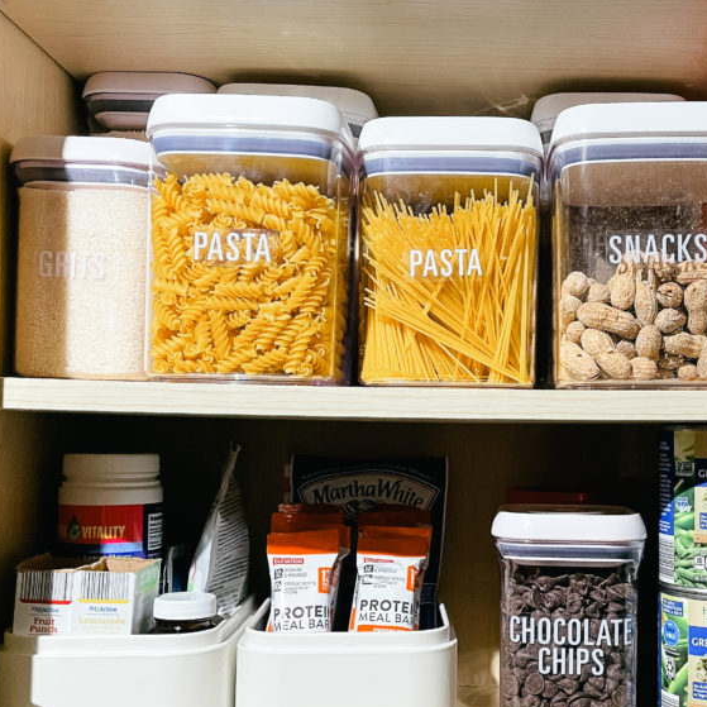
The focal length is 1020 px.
Regardless of distance from the camera, is the white container lid at pixel [245, 115] or the clear plastic storage container at pixel [248, 237] bigger?
clear plastic storage container
Check whether the clear plastic storage container at pixel [248, 237] measures more than 5.2 centimetres from side to side. Yes or no?
Yes.
What's the distance from my viewpoint to the white container lid at pixel [245, 115]? (in cm) Roughly is fine. Just the number.
66
